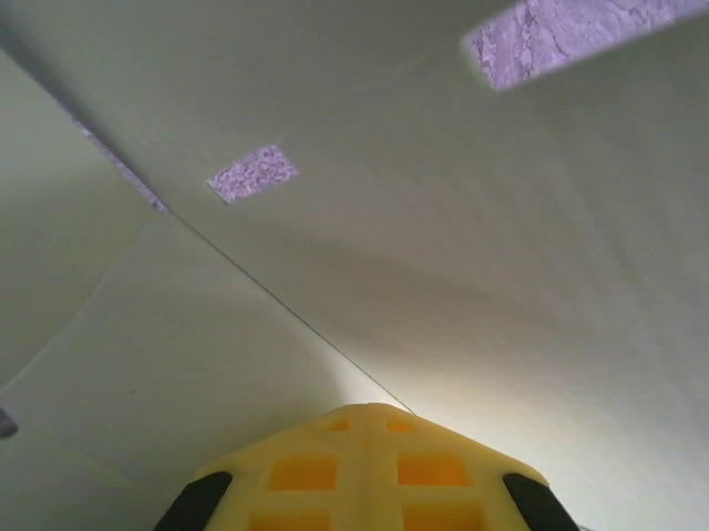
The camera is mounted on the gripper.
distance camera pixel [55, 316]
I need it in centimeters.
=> 6.8 centimeters
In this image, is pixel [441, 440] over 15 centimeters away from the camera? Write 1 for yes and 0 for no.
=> 0
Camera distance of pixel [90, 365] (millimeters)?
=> 71 millimeters
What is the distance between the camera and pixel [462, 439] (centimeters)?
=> 7.2 centimeters
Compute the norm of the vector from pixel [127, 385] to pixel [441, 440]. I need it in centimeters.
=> 5.4 centimeters
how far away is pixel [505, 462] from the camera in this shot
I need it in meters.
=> 0.066 meters
